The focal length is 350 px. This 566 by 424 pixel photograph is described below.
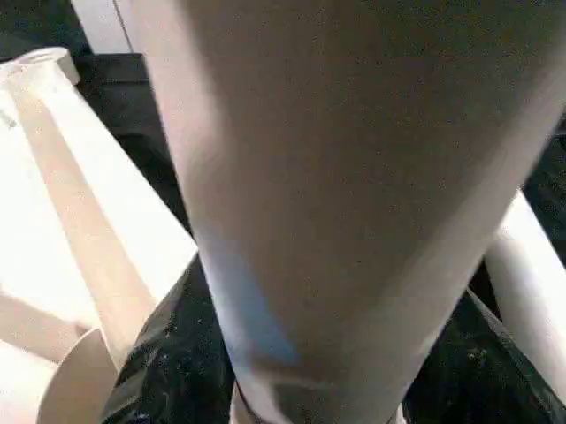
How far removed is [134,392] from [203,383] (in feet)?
0.06

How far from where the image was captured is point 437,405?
0.08 m

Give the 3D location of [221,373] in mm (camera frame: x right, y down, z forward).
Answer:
(-14, 36, 79)

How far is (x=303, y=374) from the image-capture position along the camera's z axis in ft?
0.23

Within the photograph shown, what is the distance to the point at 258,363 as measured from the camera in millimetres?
73

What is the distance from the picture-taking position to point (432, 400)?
77 millimetres

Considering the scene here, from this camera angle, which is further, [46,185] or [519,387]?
[46,185]

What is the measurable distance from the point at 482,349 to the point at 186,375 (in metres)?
0.06

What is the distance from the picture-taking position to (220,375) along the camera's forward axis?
78 millimetres

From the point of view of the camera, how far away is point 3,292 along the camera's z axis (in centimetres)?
15.3

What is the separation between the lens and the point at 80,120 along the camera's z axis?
265 mm

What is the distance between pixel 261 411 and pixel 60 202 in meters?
0.17

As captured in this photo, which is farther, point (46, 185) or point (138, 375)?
point (46, 185)

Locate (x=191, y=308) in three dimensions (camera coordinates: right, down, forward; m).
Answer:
(-0.019, 0.019, 0.072)

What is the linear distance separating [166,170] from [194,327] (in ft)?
0.63

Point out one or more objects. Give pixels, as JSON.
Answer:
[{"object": "leg", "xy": [353, 177]}]

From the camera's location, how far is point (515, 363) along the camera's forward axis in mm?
62
